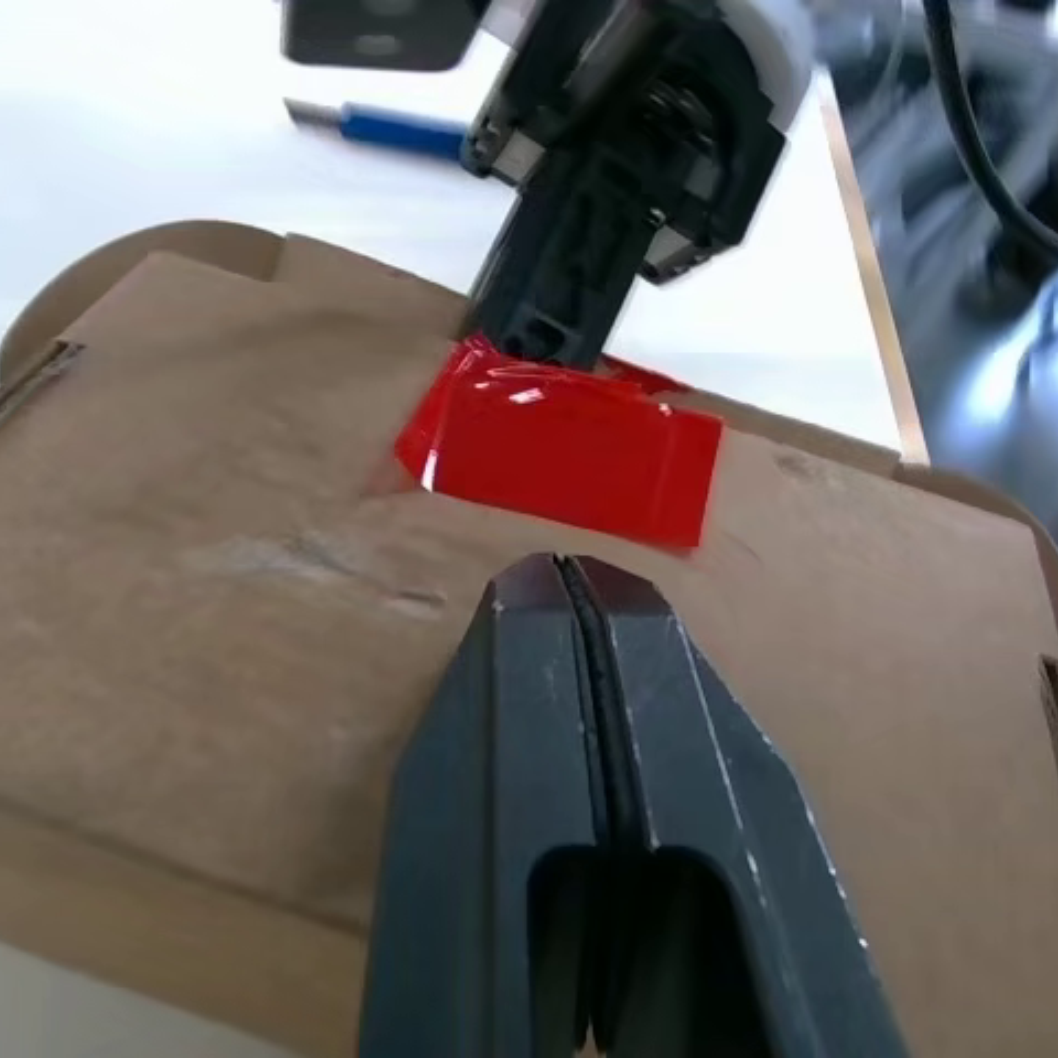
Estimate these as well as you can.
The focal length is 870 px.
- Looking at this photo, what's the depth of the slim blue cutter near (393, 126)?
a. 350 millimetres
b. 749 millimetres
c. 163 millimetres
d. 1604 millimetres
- a
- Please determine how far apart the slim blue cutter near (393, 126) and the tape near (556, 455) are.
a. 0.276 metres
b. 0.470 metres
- a
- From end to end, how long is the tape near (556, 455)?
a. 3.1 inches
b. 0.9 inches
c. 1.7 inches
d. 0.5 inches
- c
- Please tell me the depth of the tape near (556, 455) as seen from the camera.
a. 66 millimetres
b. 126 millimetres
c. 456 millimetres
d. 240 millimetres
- b
